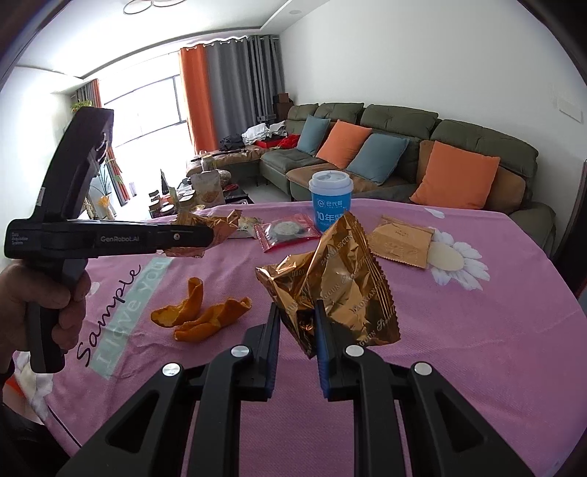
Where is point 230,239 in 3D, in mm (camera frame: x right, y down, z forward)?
(-93, -22, 317)

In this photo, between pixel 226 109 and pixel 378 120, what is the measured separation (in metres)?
2.715

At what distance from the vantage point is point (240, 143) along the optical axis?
270.7 centimetres

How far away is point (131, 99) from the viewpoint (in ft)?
8.384

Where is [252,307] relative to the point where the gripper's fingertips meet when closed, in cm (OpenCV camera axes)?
(-4.4, 1.6, 8.6)

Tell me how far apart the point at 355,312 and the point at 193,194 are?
1.100 meters

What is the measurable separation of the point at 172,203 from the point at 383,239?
1200 mm

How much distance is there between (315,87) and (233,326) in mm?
3196

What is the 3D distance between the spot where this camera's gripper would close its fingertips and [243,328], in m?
0.089

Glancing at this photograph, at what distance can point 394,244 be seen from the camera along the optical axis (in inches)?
10.12

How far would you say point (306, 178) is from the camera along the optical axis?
1503mm

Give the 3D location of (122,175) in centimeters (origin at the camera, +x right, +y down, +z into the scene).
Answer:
(-290.4, -133.0, 278.8)

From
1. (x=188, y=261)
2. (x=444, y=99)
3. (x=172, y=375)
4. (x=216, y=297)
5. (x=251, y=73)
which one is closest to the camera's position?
(x=172, y=375)

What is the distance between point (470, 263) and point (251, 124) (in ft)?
12.898

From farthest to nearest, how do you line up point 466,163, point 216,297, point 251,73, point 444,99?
point 251,73, point 444,99, point 466,163, point 216,297

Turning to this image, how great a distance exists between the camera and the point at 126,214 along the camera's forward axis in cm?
261.9

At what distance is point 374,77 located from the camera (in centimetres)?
151.5

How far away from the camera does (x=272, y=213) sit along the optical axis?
35.4 centimetres

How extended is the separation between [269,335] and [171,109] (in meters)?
4.715

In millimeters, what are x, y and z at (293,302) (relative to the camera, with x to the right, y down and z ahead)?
(-1, 24, 112)

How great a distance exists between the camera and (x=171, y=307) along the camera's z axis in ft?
0.645

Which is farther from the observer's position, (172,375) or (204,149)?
(204,149)

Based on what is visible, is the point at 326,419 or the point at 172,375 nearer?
the point at 172,375

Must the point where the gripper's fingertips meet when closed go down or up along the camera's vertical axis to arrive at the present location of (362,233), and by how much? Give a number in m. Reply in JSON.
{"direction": "up", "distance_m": 0.049}

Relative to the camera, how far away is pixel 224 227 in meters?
0.206

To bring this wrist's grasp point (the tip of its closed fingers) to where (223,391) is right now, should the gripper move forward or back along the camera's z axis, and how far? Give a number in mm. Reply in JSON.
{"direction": "back", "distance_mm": 74}

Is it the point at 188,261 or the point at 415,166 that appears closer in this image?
the point at 188,261
